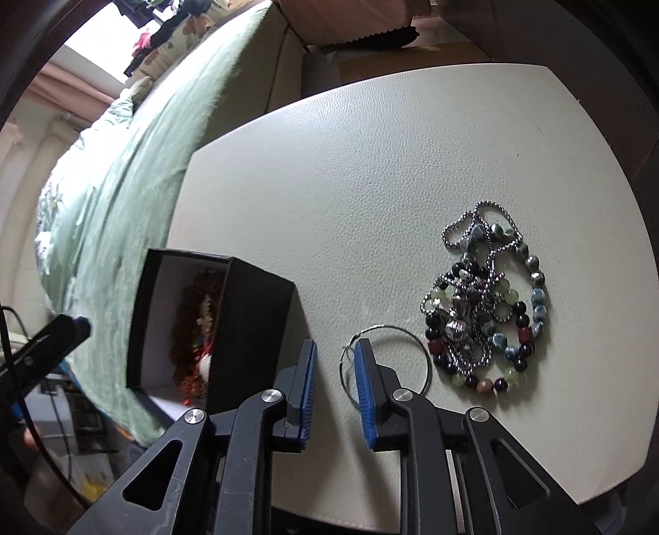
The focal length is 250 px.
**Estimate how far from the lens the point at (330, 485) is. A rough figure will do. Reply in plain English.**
Somewhere near 0.12m.

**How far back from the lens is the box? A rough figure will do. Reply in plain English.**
Roughly 0.12m.

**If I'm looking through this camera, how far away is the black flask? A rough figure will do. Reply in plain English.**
This image doesn't seem to have a black flask in it.

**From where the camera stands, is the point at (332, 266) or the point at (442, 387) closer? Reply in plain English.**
The point at (442, 387), it seems.

